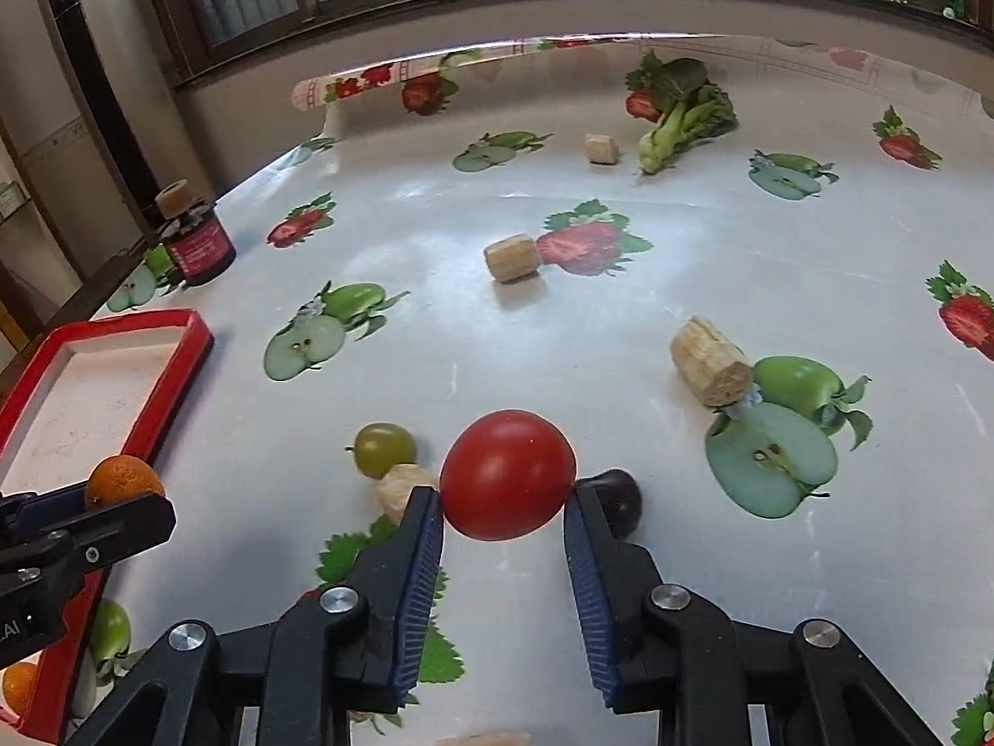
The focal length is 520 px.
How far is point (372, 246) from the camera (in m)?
0.372
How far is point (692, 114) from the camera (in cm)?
39.0
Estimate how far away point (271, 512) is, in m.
0.222
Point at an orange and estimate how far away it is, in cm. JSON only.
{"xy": [117, 479], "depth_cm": 14.7}
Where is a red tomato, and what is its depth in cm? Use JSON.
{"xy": [507, 474], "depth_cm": 11.0}
